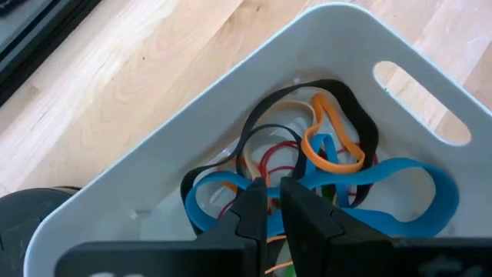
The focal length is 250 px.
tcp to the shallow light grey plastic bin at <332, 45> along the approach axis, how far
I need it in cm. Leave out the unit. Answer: 5.4
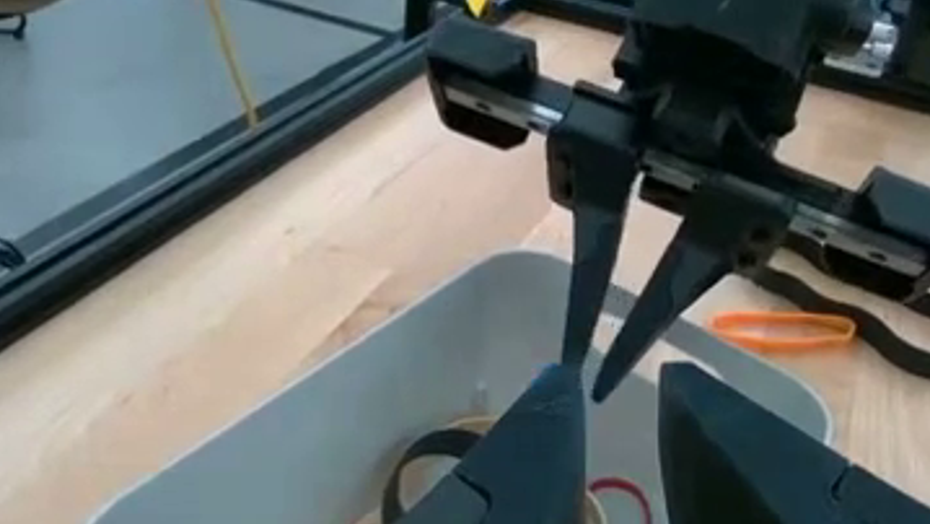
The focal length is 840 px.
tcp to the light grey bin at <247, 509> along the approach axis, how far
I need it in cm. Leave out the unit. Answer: 11.2
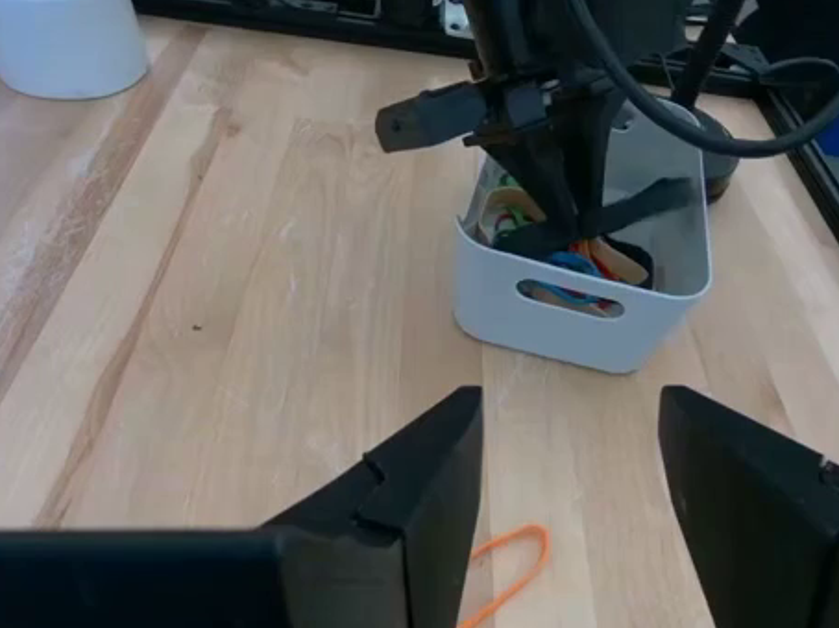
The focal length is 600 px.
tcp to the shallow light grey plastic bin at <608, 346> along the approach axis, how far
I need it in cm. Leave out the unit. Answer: 21.2
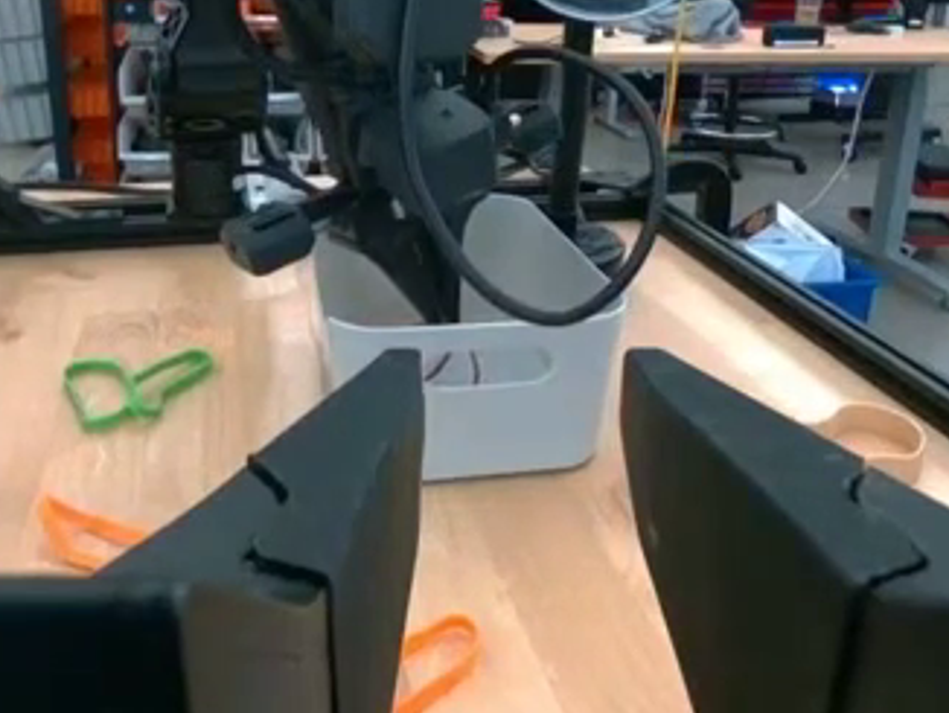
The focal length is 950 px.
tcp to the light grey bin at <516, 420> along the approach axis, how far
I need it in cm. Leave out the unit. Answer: 27.5
